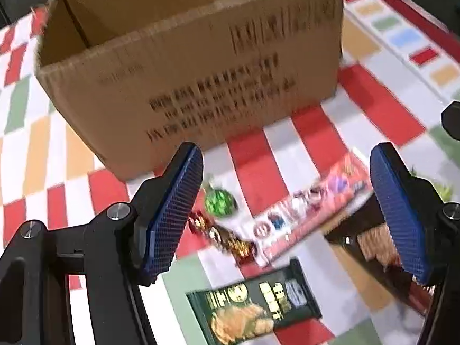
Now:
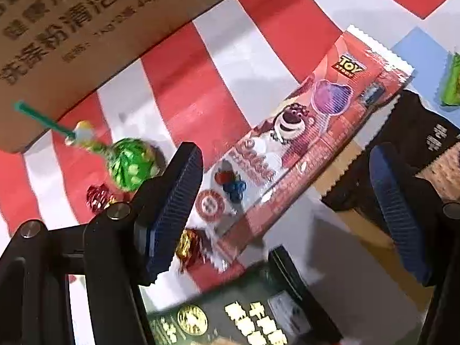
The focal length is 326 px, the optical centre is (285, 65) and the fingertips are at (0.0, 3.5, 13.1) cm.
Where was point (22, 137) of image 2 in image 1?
[134, 172]
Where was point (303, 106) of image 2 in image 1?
[321, 187]
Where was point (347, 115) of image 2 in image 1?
[344, 195]
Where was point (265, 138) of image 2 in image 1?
[298, 200]
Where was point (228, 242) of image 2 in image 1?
[268, 251]
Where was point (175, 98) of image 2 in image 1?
[247, 171]
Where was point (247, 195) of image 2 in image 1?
[284, 228]
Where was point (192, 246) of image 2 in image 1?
[248, 251]
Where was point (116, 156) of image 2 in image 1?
[214, 195]
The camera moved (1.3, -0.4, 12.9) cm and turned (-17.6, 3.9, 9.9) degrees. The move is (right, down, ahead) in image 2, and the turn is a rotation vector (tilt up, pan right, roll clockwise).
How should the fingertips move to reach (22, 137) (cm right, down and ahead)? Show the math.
Match in image 1: (134, 172)
Lens distortion: too large to triangulate
Depth by eye ≈ 14.3 cm
Right of the camera ≈ -15.6 cm
Down from the camera ≈ 4.3 cm
From the fingertips = (right, down, depth) - fingertips = (-15.6, 4.3, 14.3) - (0.0, 3.5, 13.1) = (-15.6, 0.8, 1.2) cm
Between the fingers? no
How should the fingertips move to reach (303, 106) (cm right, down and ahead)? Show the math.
Match in image 1: (321, 187)
Lens distortion: too large to triangulate
Depth by eye ≈ 14.0 cm
Right of the camera = (x - centre x) · depth / focal length = (303 - 285) · 14.0 / 326 = 0.8 cm
Down from the camera = (y - centre y) · depth / focal length = (106 - 65) · 14.0 / 326 = 1.8 cm
From the fingertips = (right, down, depth) - fingertips = (0.8, 1.8, 14.0) - (0.0, 3.5, 13.1) = (0.8, -1.7, 0.9) cm
Between the fingers? maybe
